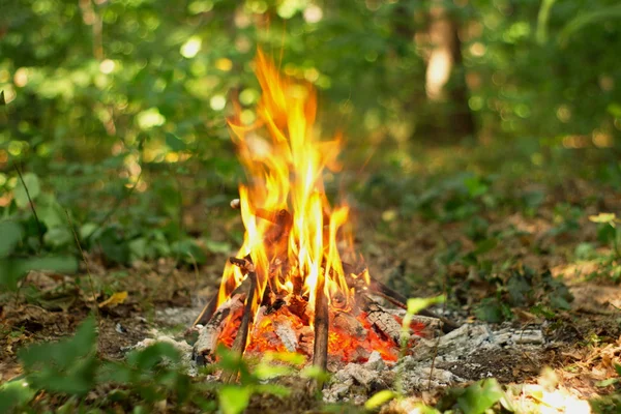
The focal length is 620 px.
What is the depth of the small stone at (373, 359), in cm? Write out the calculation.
Opposite edges: (369, 355), (386, 366)
Physical size ≈ 9.5 cm
Size in pixels = √((386 − 369)² + (366 − 355)²) = 20 px
Distance from the camera = focal length × physical size / size in pixels = 620 × 9.5 / 20 = 294.5 cm
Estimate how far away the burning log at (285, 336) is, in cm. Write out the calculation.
Opposite edges: (279, 317), (294, 352)
Physical size ≈ 18.9 cm
Size in pixels = √((294 − 279)² + (352 − 317)²) = 38 px
Distance from the camera = focal length × physical size / size in pixels = 620 × 18.9 / 38 = 308.4 cm
